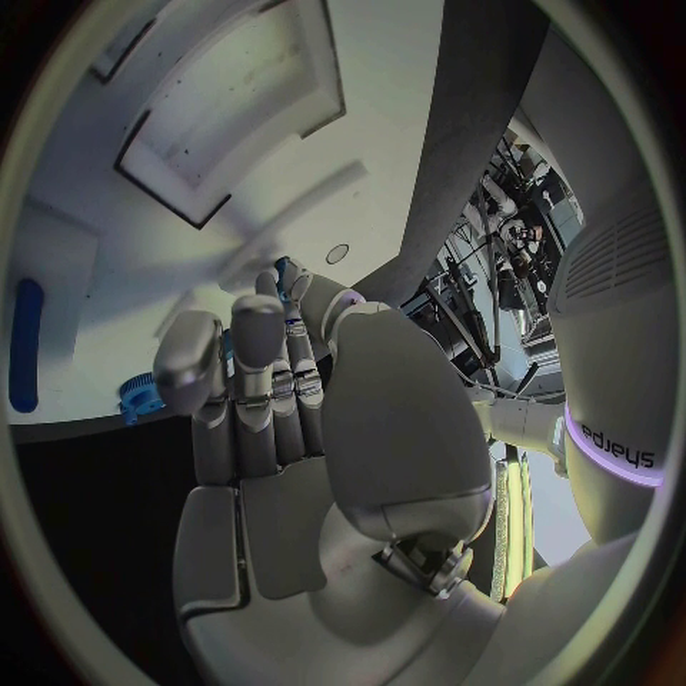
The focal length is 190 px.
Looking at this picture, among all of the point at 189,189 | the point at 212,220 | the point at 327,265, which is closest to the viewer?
the point at 189,189

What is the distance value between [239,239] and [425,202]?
0.609 ft

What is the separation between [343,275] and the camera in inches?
8.62

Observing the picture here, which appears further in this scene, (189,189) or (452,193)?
(452,193)

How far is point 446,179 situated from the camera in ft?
0.506

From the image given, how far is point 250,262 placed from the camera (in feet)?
0.388

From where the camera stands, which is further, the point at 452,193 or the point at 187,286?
the point at 452,193

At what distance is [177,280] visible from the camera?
91 millimetres

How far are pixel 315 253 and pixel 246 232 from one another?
65 mm

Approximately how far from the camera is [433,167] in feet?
0.432

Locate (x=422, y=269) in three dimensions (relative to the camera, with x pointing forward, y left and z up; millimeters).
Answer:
(417, -198, 138)

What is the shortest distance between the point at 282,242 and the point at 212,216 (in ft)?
0.205

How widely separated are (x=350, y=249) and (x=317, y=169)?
0.096 metres

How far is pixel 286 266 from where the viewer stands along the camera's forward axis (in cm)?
12.0

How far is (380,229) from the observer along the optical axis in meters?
0.180

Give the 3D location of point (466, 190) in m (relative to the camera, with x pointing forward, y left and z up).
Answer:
(0.191, -0.170, 0.161)

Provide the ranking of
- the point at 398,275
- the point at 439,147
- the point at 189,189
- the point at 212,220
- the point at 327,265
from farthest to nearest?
the point at 398,275, the point at 327,265, the point at 439,147, the point at 212,220, the point at 189,189

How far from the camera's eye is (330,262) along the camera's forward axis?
0.582 feet

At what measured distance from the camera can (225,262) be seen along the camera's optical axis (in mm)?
106

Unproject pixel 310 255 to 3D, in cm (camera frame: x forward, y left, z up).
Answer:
(15.0, 2.2, 5.7)

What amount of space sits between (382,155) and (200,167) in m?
0.106

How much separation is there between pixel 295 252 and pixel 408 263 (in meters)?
0.257

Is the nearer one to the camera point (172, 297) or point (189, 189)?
point (189, 189)
